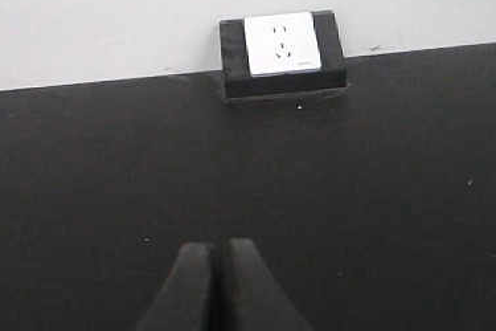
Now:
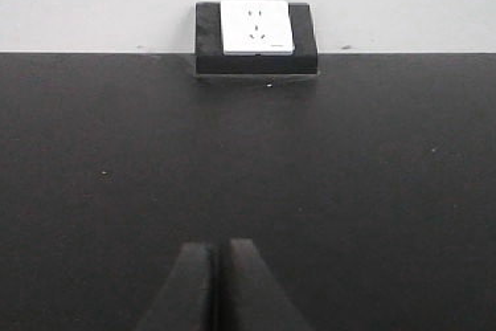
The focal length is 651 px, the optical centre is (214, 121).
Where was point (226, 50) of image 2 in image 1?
[254, 73]
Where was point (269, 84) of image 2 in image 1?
[299, 105]
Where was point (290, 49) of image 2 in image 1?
[317, 65]
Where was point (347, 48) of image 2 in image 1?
[376, 49]
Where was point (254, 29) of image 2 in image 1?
[280, 47]
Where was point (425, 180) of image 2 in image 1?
[463, 221]
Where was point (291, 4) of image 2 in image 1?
[315, 14]
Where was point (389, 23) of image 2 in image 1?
[417, 20]
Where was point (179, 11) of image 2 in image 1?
[203, 29]
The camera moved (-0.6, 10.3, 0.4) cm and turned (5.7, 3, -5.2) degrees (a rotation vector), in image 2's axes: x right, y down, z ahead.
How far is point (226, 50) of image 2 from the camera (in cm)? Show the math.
Same point in image 1: (254, 73)
Lens distortion: small
Corrected for the turn = (254, 73) rotated by (-5.7, -3, 5.2) degrees = (221, 140)
Disparity in y = 140 - 50 = 90 px
Pixels from centre = 140 - 121 = 19 px
Depth = (focal length * move down - pixels from centre * move ahead) / disparity = (651 * 10.3 - 19 * 0.4) / 90 = (6705.3 - 7.6) / 90 = 6697.7 / 90 = 74.4 cm
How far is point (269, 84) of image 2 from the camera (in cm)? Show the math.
Same point in image 1: (299, 105)
Lens distortion: small
Corrected for the turn = (299, 105) rotated by (-5.7, -3, 5.2) degrees = (263, 176)
Disparity in y = 176 - 84 = 92 px
Pixels from centre = 176 - 121 = 55 px
Depth = (focal length * move down - pixels from centre * move ahead) / disparity = (651 * 10.3 - 55 * 0.4) / 92 = (6705.3 - 22) / 92 = 6683.3 / 92 = 72.6 cm
